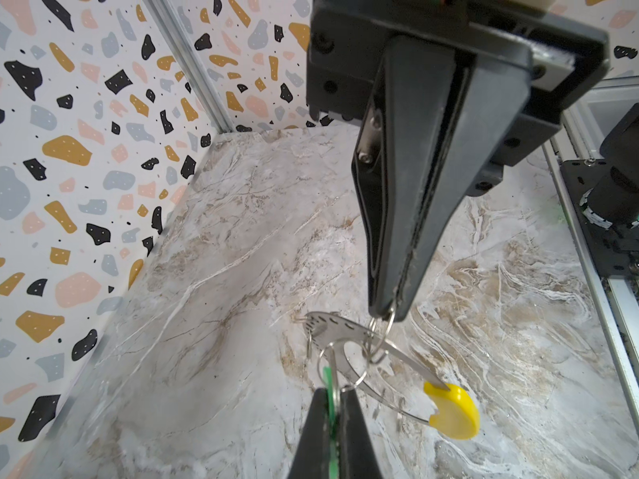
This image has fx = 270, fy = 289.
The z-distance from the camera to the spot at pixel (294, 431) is 0.319 metres.
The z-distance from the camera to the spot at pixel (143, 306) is 0.477 metres.
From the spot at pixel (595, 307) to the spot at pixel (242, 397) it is 0.470 metres.
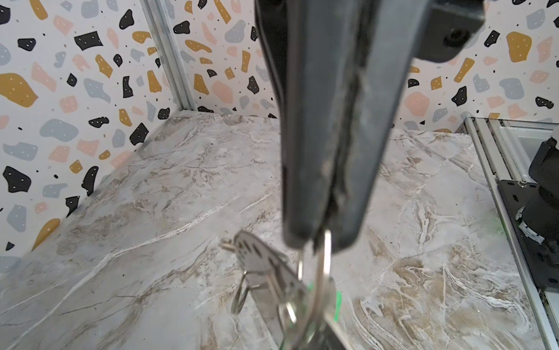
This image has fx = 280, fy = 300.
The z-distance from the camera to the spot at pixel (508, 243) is 0.389 metres.
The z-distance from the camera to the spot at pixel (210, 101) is 0.823 metres.
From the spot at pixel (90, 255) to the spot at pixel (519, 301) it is 0.611 metres.
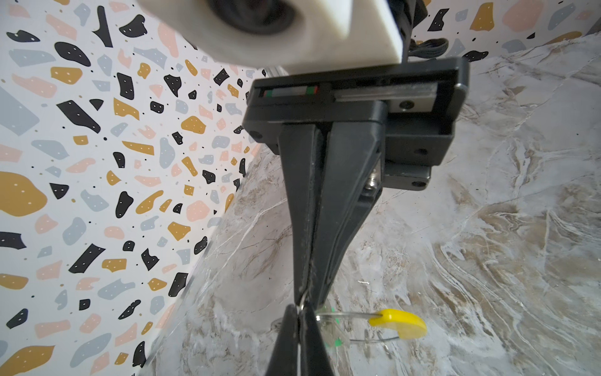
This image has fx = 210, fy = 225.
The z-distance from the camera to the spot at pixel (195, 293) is 0.494 metres.
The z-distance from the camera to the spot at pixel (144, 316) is 0.479 metres.
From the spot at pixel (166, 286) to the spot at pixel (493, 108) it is 0.775 metres.
